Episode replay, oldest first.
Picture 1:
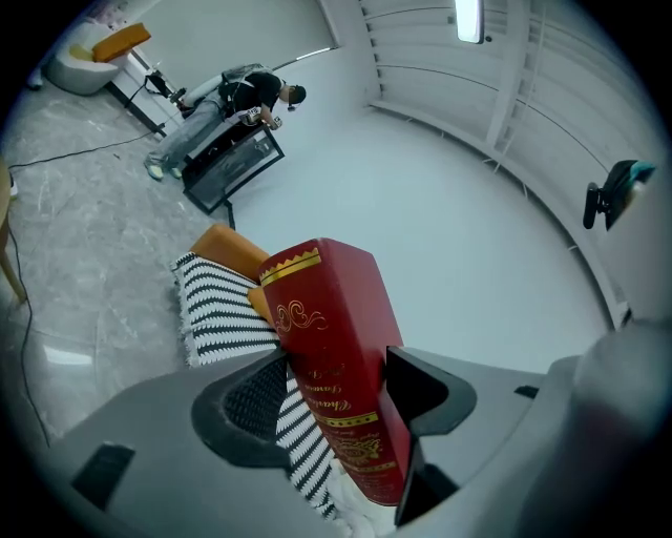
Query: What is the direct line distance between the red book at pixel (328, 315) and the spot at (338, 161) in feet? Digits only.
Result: 6.4
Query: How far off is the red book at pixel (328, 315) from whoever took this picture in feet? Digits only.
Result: 0.2
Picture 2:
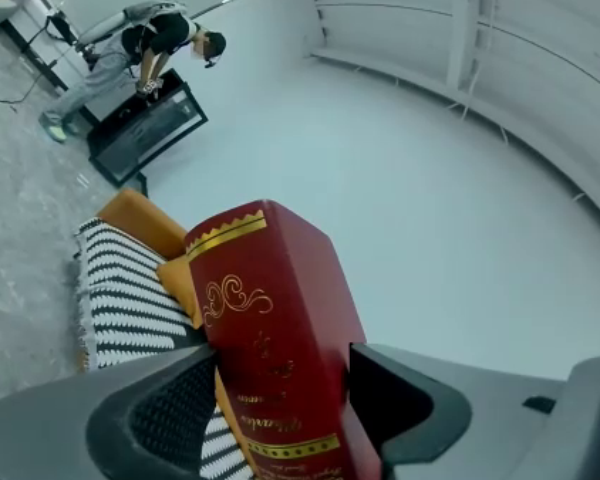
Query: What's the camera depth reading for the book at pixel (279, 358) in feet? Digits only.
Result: 0.3
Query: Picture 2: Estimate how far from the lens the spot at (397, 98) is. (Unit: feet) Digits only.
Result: 5.3
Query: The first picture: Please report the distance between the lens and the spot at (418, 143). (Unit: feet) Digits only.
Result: 4.4
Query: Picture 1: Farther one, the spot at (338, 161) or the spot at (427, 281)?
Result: spot at (338, 161)
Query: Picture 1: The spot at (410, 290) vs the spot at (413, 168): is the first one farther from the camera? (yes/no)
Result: no
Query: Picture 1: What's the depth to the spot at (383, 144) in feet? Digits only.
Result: 4.9
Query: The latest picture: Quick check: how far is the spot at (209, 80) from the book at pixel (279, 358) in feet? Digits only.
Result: 9.1
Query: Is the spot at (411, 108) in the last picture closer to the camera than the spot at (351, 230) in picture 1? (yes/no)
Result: no
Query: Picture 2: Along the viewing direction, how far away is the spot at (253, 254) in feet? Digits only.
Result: 0.3
